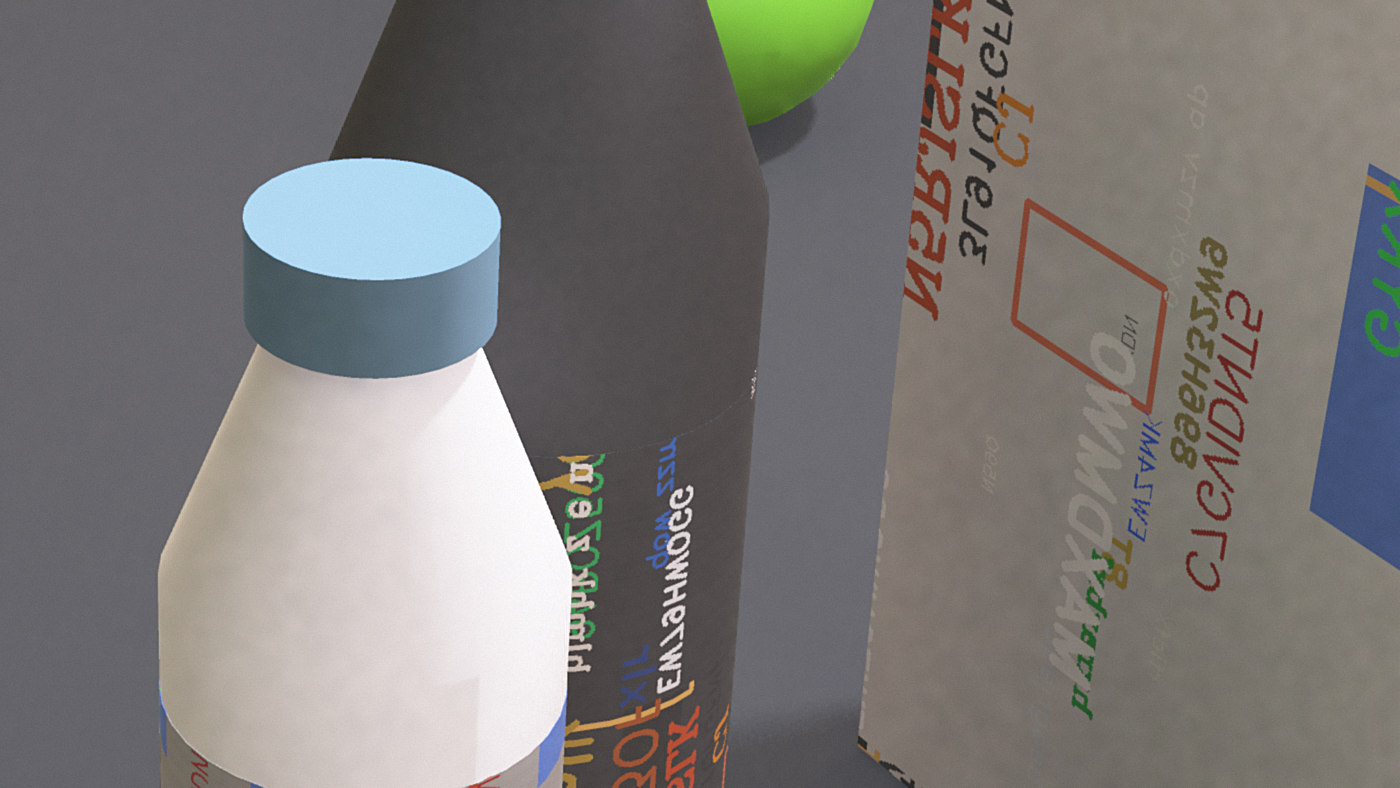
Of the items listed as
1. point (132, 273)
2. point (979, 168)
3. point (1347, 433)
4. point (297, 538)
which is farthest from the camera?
point (132, 273)

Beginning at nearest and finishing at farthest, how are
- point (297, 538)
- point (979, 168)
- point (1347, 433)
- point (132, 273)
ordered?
point (297, 538) < point (1347, 433) < point (979, 168) < point (132, 273)

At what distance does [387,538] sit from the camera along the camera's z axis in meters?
0.429

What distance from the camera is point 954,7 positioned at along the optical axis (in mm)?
545

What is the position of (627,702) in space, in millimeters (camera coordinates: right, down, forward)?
(-10, 42, 500)

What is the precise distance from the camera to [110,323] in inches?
28.63

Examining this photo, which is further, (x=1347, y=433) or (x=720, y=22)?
(x=720, y=22)

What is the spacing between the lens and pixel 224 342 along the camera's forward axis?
0.724 metres

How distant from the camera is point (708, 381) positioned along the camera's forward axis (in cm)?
48.2

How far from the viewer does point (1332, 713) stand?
0.517 m

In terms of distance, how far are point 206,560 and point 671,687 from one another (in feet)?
0.291

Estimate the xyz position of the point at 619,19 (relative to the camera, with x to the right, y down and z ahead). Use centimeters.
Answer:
(-1.0, -4.7, 45.9)

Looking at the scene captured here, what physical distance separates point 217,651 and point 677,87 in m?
0.093

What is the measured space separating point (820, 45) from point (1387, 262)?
31.4 cm

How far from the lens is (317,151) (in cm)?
79.6

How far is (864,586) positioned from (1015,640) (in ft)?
0.297

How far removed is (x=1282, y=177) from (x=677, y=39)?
0.089m

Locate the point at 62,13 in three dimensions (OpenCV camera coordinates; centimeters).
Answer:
(-14.7, -8.8, 84.8)

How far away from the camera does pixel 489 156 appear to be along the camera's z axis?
46.1 centimetres

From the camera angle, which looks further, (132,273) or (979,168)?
(132,273)

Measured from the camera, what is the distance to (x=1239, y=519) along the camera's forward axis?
1.714ft

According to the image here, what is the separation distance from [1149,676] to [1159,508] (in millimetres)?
28
